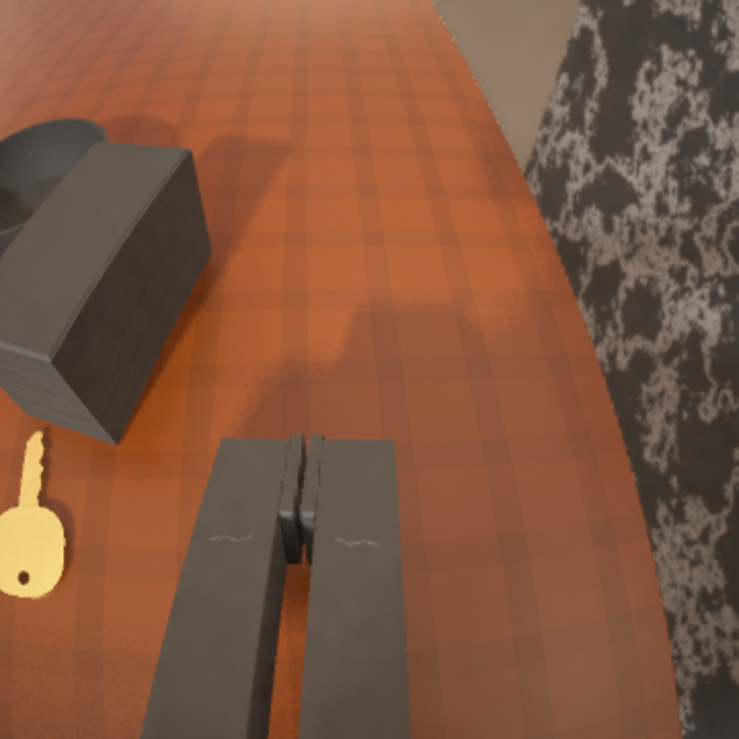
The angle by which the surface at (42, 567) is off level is 0 deg.
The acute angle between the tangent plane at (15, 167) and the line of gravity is 21 deg.
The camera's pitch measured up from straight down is 32 deg.
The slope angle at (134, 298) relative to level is 90 deg.
